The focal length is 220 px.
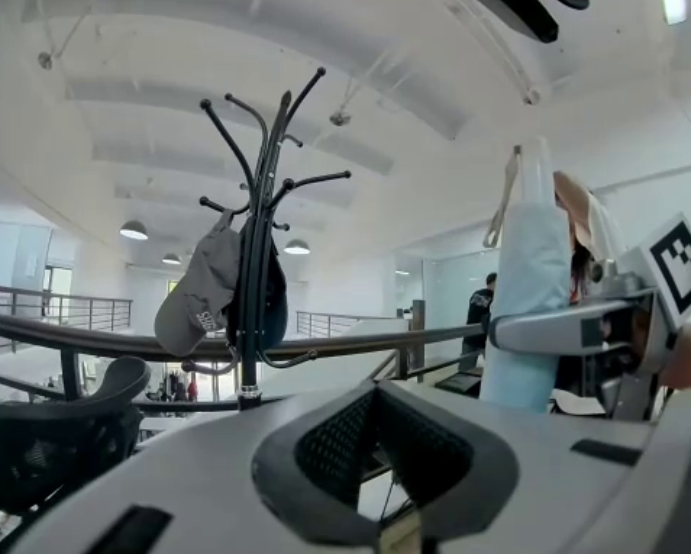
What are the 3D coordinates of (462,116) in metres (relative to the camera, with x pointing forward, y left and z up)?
(2.281, -1.534, 2.190)

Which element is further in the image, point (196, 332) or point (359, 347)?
point (359, 347)

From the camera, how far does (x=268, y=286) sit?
1.637 ft

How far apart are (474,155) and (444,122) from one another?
2.101ft

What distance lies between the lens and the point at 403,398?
86 millimetres

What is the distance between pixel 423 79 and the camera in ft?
6.06

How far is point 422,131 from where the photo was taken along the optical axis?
8.869 ft

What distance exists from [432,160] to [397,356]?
10.213ft

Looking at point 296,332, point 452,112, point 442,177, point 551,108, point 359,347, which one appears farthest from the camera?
point 296,332

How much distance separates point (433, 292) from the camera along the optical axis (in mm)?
4613

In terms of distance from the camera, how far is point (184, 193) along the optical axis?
13.011 feet

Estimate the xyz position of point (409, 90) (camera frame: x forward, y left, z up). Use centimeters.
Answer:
(204.7, -70.0, 223.6)

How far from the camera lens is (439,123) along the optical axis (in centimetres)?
243.6

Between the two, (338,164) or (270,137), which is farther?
(338,164)

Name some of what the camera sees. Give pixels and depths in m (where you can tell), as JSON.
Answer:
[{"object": "black office chair", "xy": [42, 443]}, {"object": "held umbrella", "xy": [528, 289], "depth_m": 0.135}, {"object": "metal railing", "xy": [87, 337]}, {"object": "black coat stand", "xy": [249, 260], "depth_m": 0.441}]

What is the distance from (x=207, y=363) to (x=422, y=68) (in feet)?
9.94

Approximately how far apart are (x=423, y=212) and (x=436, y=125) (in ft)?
4.30

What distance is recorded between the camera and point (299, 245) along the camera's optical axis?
4.48m
